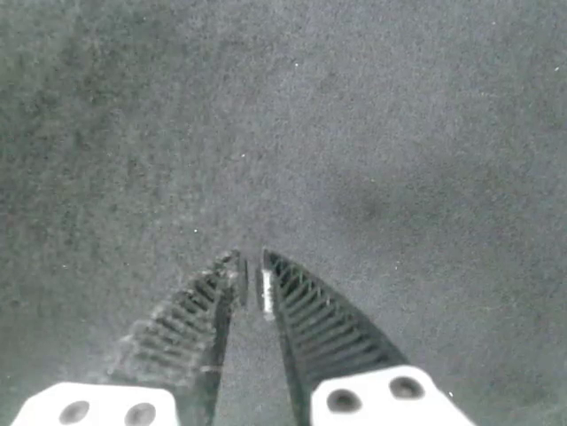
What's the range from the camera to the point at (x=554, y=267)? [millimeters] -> 189 mm
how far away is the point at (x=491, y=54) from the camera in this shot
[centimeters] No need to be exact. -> 17 cm
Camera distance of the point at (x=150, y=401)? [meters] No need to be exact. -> 0.07 m
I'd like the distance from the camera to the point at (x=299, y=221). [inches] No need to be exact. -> 7 in
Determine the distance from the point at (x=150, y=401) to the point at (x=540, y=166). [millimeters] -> 181 mm
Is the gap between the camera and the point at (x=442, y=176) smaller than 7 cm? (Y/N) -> N
